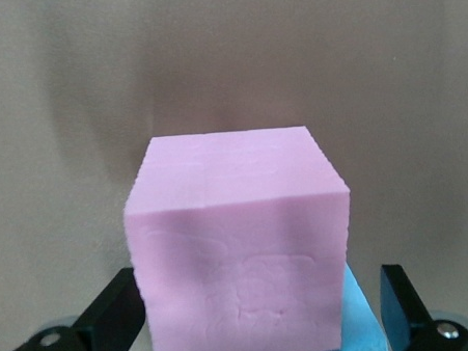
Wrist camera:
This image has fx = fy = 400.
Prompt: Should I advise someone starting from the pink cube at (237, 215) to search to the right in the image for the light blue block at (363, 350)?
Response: Yes.

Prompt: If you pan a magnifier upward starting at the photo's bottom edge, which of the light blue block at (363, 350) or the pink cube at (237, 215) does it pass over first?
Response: The light blue block.

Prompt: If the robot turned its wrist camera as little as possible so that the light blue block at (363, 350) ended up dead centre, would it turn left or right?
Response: Right.

